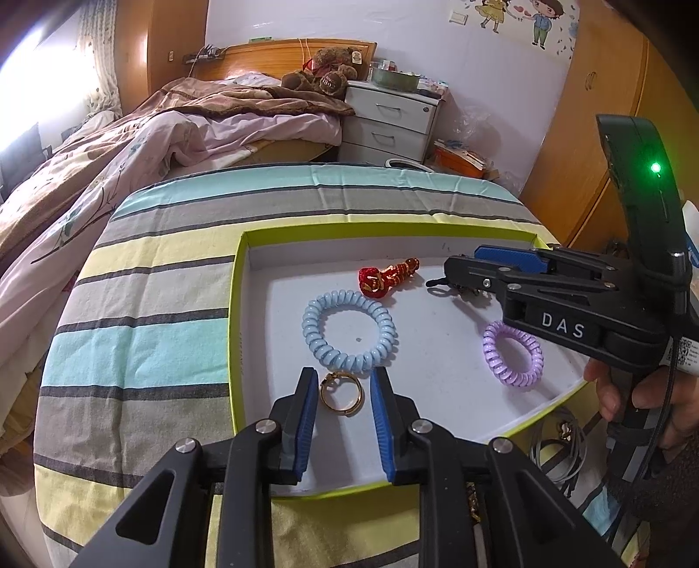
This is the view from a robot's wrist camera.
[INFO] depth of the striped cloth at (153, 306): 0.149 metres
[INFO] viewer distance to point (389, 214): 0.253 metres
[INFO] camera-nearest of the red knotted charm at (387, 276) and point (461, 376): point (461, 376)
